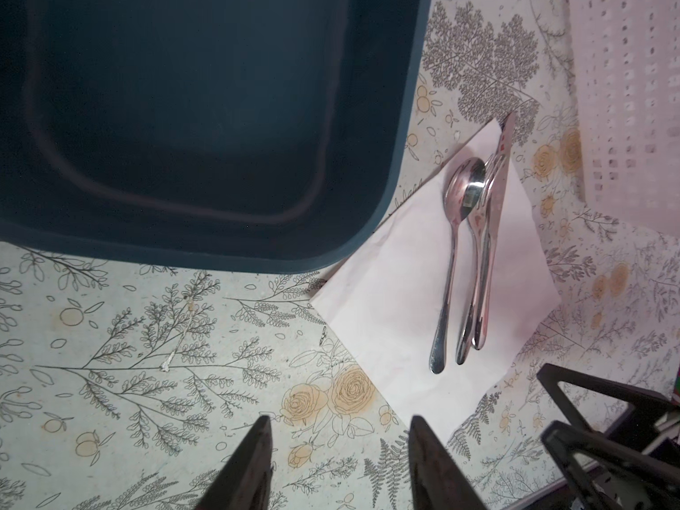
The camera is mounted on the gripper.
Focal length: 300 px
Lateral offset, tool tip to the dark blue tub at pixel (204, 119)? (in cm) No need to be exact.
7 cm left.
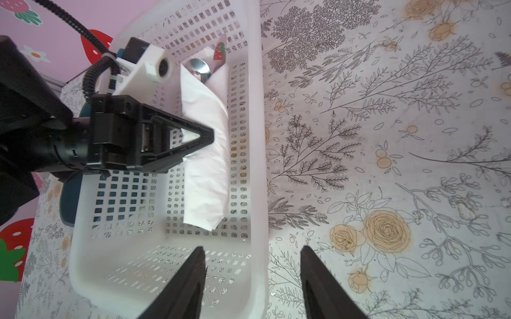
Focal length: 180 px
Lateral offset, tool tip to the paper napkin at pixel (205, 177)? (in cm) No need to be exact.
5 cm left.
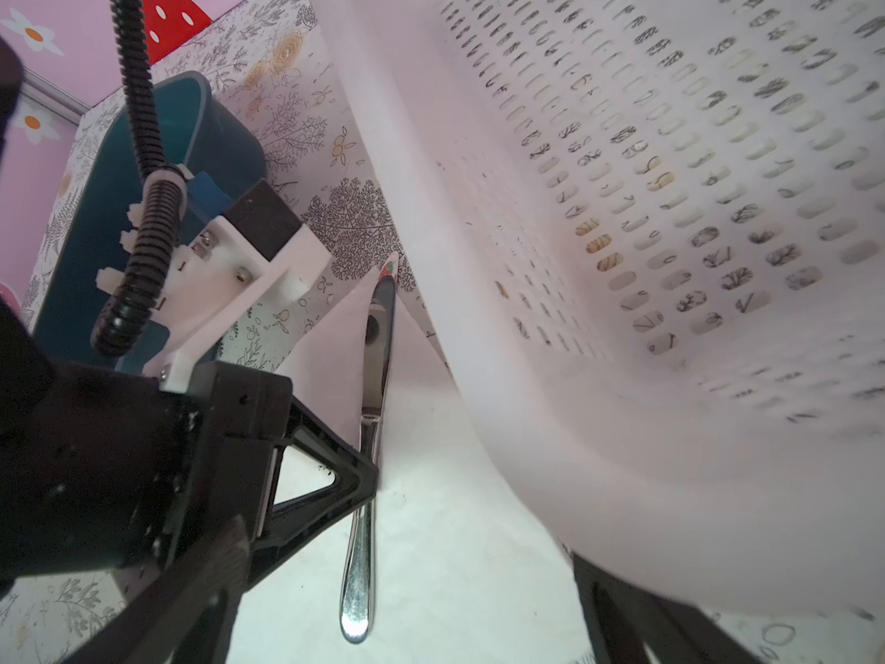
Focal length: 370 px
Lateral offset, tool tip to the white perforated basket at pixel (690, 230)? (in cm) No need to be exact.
12 cm right.
